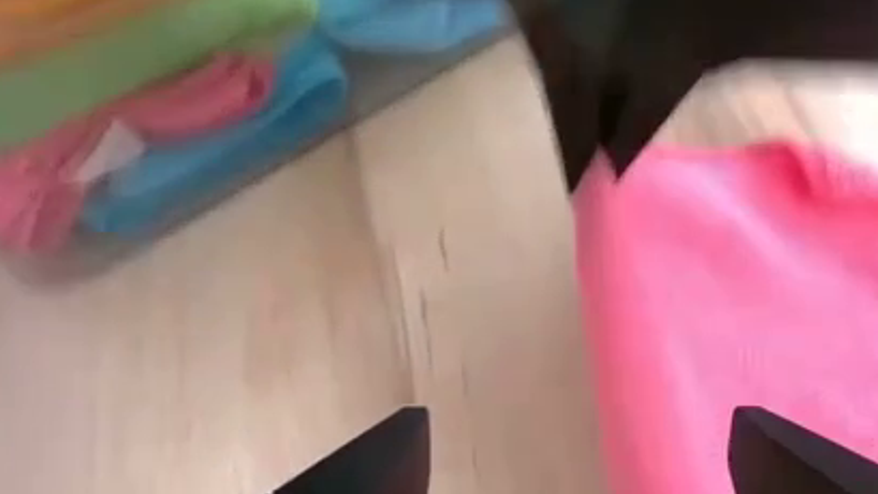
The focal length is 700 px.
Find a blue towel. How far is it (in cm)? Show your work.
Position in the image: (179, 177)
Edge pixels: (106, 233), (339, 65)
Size in pixels = √((339 - 106)² + (233 - 65)²) = 287 px
Actual size ≈ 9.2 cm
Depth = focal length · actual size / size in pixels = 700 · 9.2 / 287 = 22.4 cm
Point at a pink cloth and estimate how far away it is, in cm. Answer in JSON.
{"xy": [776, 299], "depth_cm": 20.8}
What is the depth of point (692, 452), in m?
0.18
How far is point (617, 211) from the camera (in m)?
0.20
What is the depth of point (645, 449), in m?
0.18
